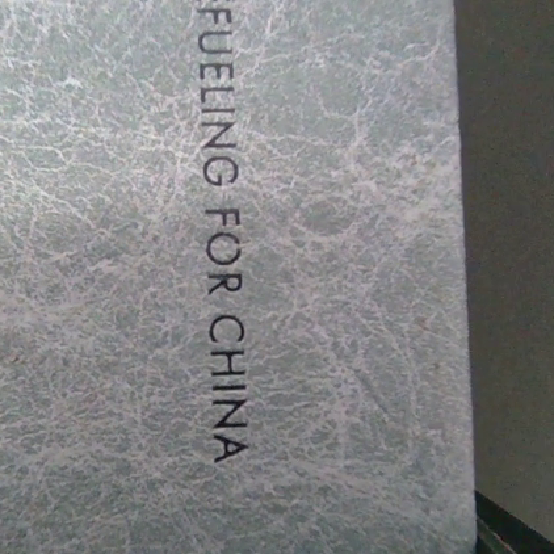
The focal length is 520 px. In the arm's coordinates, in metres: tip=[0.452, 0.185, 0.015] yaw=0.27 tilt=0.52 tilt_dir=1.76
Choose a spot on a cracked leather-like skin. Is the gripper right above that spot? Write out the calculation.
Cracked leather-like skin: at (336, 524)
Where the gripper would land: (224, 495)
Error right in the picture: about 0.013 m
Error up in the picture: about 0.005 m, ignoring height (the point only appears below the landing spot because of the viewpoint)
Picture right, in the arm's axes = (cos(yaw), sin(yaw)) = (cos(0.27), sin(0.27)) = (0.964, 0.267)
Picture up, in the arm's axes = (-sin(yaw), cos(yaw)) = (-0.267, 0.964)
Move = error right * picture right + error up * picture up = 0.013 * (0.964, 0.267) + 0.005 * (-0.267, 0.964) = (0.011, 0.008) m
Goal = tip + move = (0.452, 0.185) + (0.011, 0.008) = (0.463, 0.193) m
Distance to move = sqrt(0.011^2 + 0.008^2) = 0.014 m
Lined up (within 0.02 m)? 0.014 < 0.02, so yes
